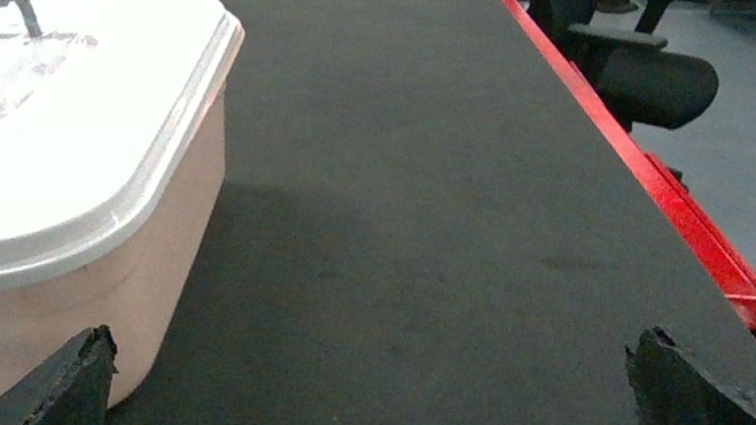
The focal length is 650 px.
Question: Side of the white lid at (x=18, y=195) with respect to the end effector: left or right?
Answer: left

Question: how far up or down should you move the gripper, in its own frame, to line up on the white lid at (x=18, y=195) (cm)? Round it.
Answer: down: 6 centimetres

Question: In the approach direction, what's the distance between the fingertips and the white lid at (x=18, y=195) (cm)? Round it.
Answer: 15 centimetres

